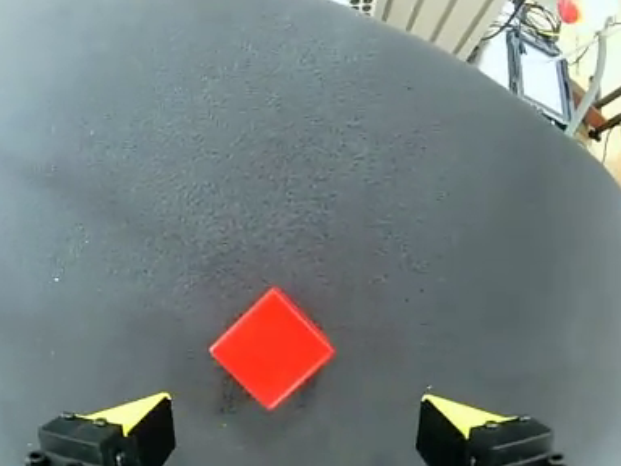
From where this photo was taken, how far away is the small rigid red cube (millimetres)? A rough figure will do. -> ~108 mm
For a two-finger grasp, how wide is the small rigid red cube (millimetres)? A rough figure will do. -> ~31 mm
